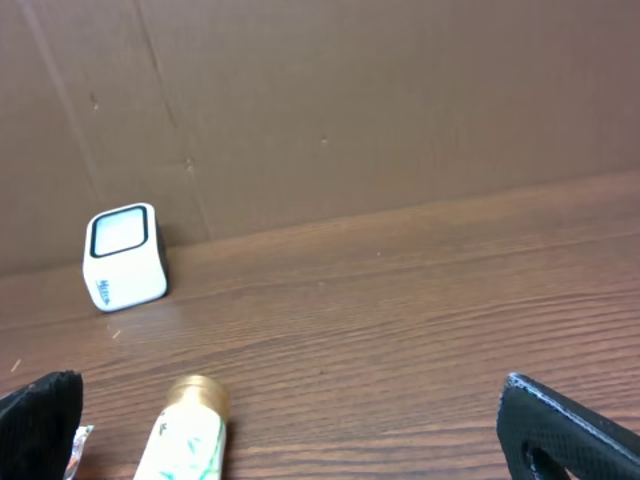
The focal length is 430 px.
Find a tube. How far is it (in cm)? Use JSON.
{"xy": [182, 455], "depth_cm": 26.2}
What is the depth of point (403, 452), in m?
0.282
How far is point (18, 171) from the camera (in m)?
0.639
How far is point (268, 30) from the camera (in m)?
0.544
